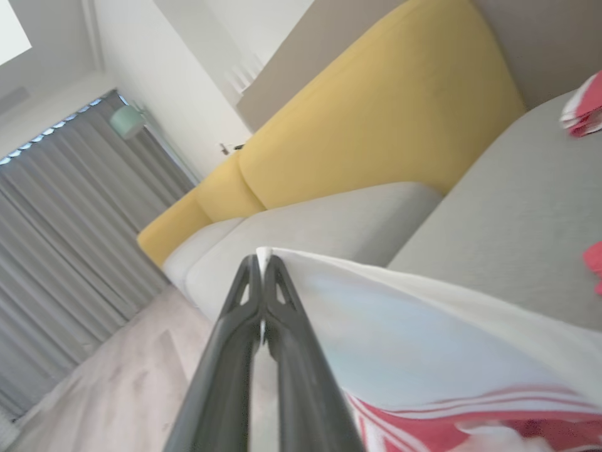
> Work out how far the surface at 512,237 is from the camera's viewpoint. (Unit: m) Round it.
0.35
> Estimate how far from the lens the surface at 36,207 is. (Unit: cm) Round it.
271
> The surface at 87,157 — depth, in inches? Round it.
117
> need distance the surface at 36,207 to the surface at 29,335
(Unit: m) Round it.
1.28
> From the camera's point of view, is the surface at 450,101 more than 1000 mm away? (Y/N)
N.
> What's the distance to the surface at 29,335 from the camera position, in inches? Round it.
103
